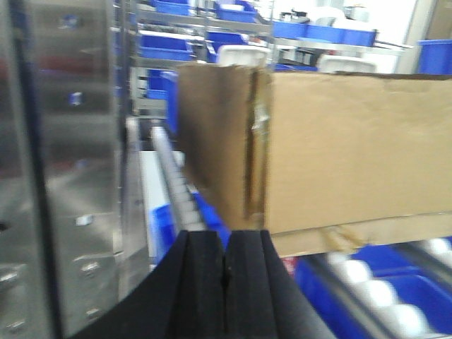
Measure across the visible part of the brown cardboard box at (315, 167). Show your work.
Real size ≈ 18.6 cm
Edges: (315, 73), (315, 252)
Size in pixels = 252 − 73 = 179 px
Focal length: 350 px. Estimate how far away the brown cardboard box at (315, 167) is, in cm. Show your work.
Depth = focal length × real size / size in pixels = 350 × 18.6 / 179 = 36.4 cm
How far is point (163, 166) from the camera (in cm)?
65.0
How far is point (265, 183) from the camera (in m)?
0.328
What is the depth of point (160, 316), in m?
0.069
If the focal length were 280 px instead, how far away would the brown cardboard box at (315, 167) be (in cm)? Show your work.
Depth = focal length × real size / size in pixels = 280 × 18.6 / 179 = 29.1 cm
